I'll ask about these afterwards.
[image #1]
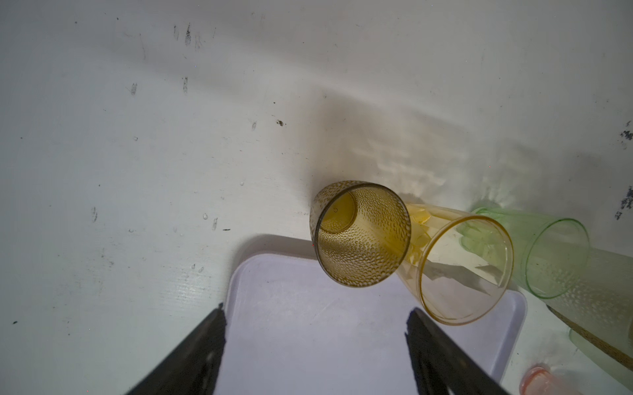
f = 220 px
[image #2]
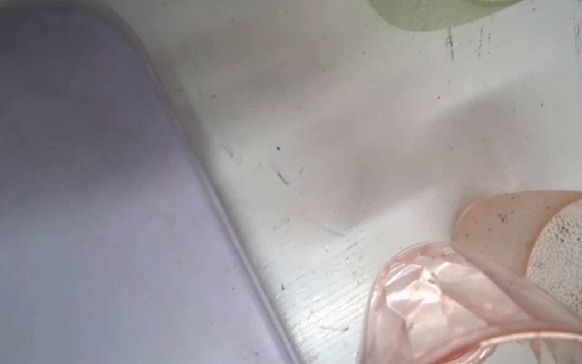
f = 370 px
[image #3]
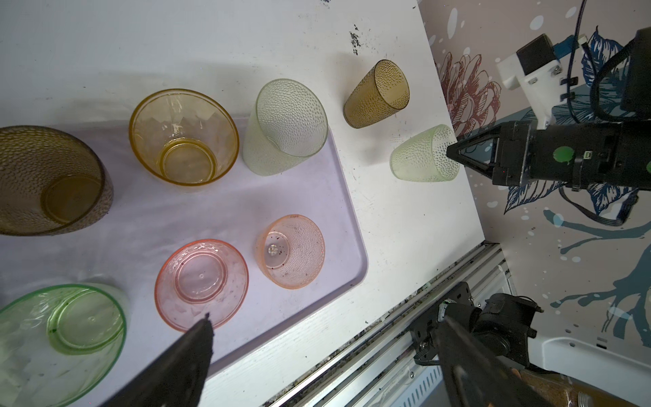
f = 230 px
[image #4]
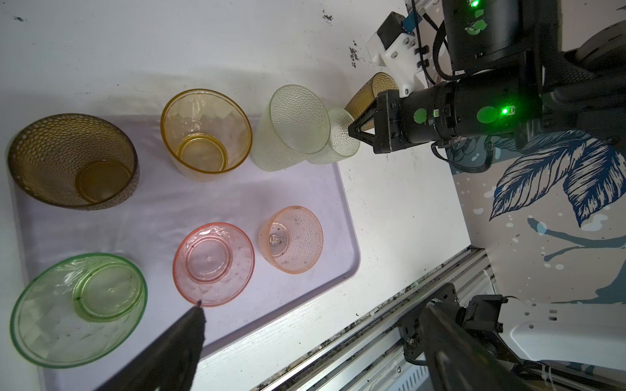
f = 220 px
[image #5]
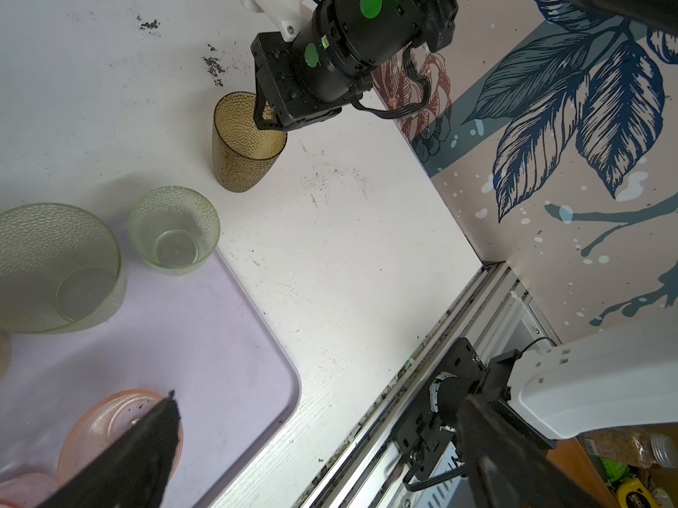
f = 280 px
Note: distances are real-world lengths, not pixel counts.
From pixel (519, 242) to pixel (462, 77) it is thirty centimetres.
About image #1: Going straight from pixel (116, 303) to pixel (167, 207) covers ten centimetres.
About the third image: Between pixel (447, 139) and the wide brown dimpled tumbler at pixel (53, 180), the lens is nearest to the wide brown dimpled tumbler at pixel (53, 180).
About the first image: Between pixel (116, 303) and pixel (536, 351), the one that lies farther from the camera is pixel (536, 351).
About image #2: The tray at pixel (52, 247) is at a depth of twenty centimetres.
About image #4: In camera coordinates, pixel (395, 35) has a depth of twenty-five centimetres.
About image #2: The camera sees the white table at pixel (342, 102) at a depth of twenty-one centimetres.
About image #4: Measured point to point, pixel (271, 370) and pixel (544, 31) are forty-two centimetres apart.
